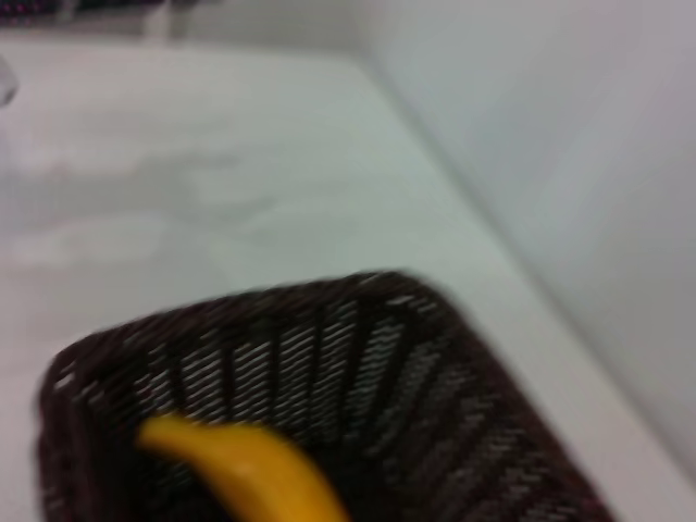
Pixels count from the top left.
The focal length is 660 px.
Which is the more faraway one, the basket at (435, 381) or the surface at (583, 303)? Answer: the surface at (583, 303)
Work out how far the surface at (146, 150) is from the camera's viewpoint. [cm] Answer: 59.3 centimetres
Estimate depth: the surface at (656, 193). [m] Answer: 0.512 metres
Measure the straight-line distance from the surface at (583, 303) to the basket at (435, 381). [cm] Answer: 25.6 centimetres
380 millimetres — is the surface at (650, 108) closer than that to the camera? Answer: no
